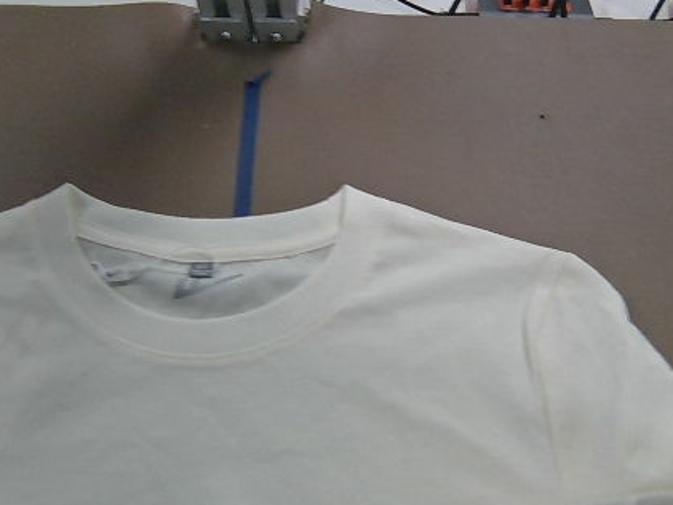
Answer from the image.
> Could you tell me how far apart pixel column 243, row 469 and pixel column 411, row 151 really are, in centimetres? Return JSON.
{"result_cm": 20.9}
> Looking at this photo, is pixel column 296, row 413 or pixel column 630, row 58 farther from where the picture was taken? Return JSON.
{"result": "pixel column 630, row 58"}
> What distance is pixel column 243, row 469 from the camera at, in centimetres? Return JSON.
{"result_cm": 38.7}
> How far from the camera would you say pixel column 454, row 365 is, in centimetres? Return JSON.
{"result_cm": 40.4}
